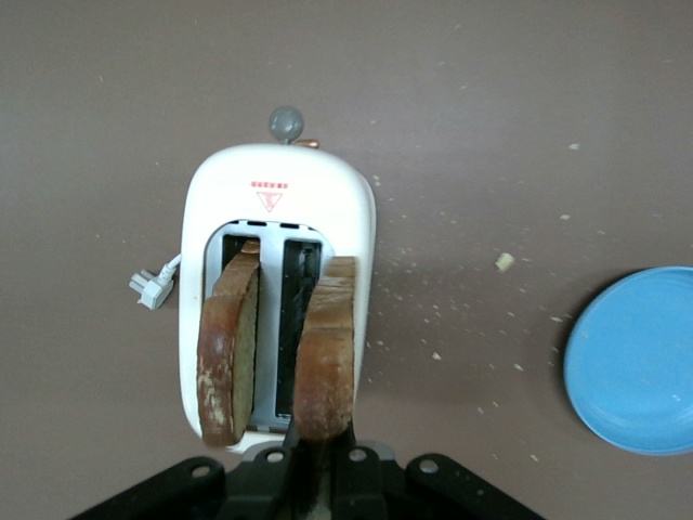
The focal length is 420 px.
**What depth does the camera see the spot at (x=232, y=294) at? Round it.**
24 cm

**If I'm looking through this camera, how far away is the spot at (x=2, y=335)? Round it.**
46 cm

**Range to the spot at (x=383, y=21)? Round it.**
40 cm

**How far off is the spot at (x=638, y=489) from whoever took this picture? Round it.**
46 cm

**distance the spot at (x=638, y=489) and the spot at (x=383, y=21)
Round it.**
57 cm

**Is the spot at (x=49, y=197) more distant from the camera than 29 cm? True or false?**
true

